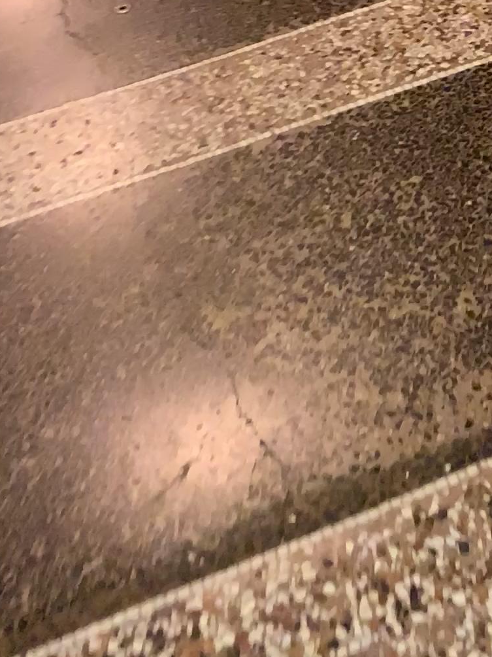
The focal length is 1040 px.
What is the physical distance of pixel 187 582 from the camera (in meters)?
1.29

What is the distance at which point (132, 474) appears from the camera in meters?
1.40

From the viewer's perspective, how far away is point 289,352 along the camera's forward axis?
4.89 ft

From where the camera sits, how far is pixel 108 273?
1649 millimetres

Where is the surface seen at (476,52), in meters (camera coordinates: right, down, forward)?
(0.43, -0.51, 1.89)

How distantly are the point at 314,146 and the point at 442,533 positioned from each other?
76 centimetres

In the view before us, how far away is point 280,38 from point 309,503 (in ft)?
3.40

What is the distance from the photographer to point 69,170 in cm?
183

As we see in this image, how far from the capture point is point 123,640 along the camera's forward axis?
4.10 feet

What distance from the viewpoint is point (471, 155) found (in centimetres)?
170

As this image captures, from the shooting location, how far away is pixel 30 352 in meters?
1.56

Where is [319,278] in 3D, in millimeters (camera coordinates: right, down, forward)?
(111, -76, 1572)

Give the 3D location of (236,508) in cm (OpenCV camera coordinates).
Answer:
(-1, 23, 134)

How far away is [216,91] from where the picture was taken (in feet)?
6.30
